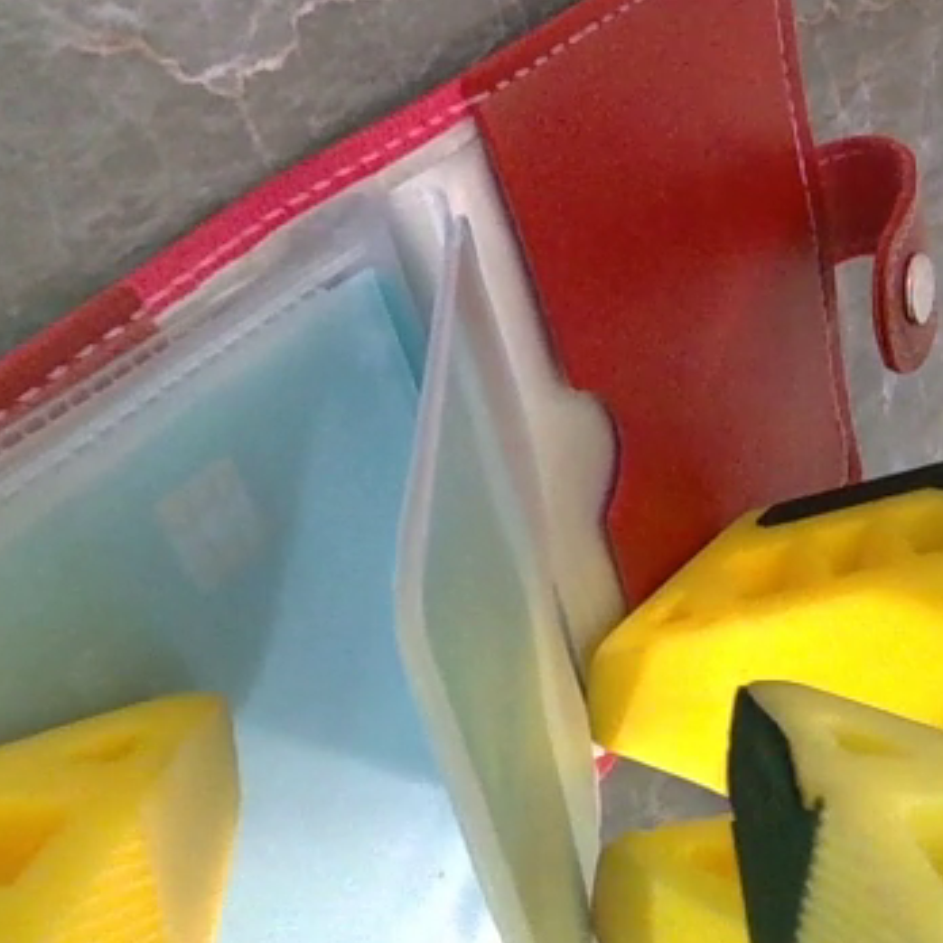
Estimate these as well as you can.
gripper tip distance to the red cover at (x=684, y=220)	0.078 m
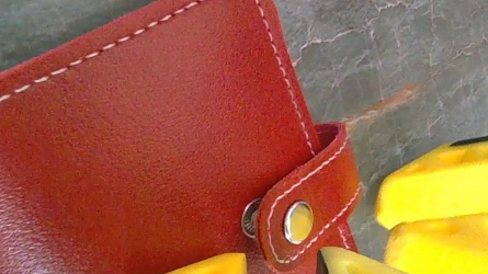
gripper tip distance to the red card holder at (x=102, y=166)	0.044 m
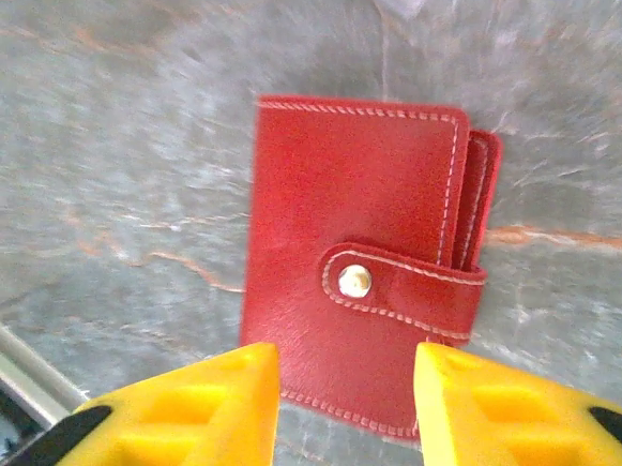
gripper tip distance to the silver snap at (x=355, y=277)	0.035 m
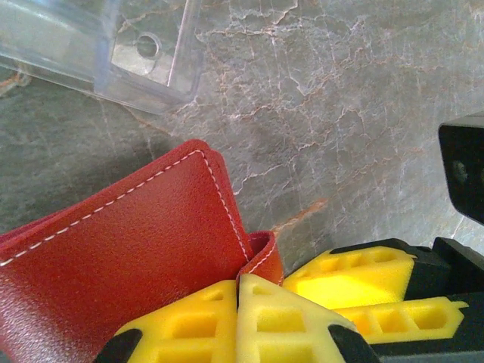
gripper tip distance to the red card holder at (x=159, y=236)	0.032 m
